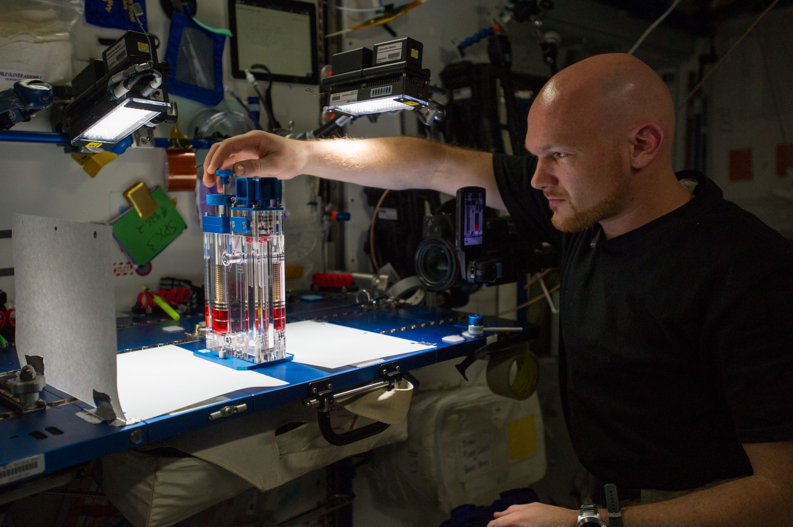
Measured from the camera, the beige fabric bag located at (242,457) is 105.8 centimetres away.
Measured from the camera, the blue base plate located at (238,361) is 112.4 centimetres away.
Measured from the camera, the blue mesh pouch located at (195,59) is 151.6 centimetres away.
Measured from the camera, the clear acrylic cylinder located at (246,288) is 111.8 centimetres away.
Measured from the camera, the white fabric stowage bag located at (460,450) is 146.9 centimetres away.
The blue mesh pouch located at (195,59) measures 10.1 centimetres across.
